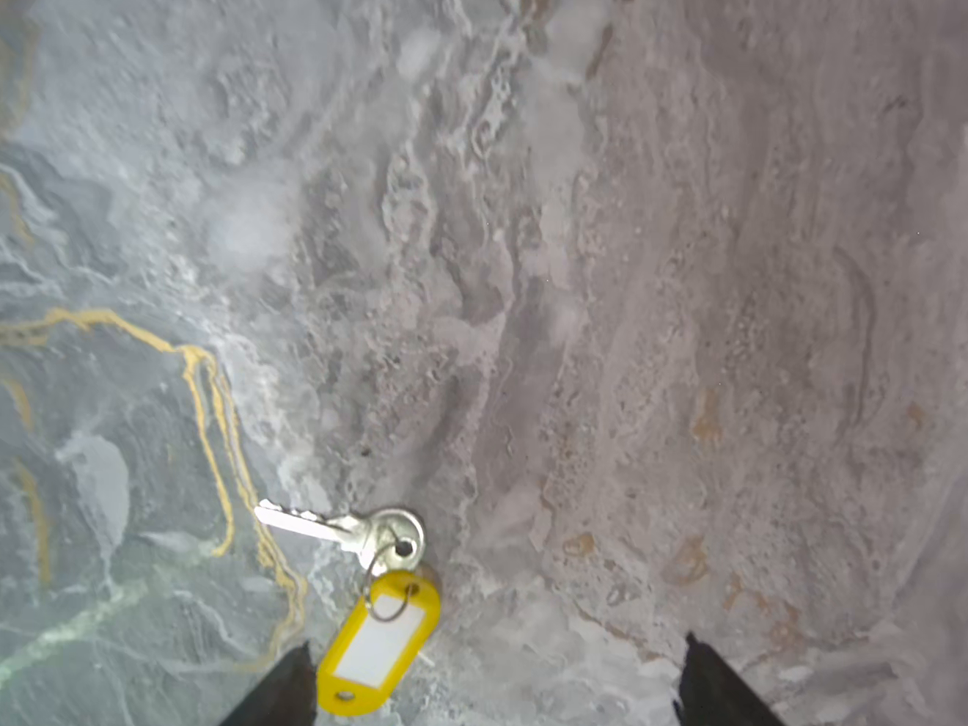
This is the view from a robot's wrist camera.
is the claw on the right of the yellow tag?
yep
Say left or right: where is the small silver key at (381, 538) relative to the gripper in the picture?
left
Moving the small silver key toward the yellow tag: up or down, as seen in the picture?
down
